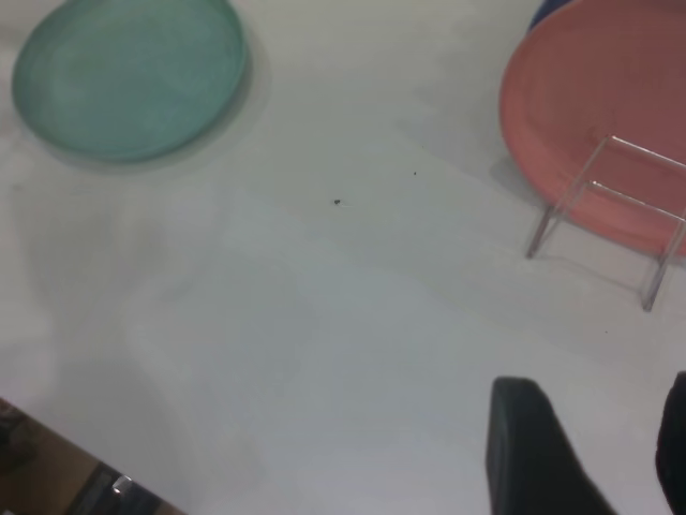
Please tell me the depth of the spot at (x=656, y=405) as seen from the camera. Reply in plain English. Its depth is about 419 mm.
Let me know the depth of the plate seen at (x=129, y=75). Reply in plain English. That's 594 mm.
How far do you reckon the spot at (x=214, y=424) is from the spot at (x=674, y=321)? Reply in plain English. ~317 mm
